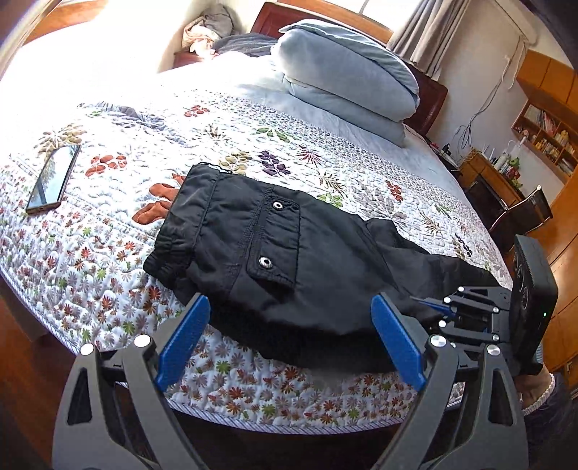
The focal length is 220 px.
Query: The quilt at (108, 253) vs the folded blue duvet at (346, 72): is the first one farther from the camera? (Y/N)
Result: N
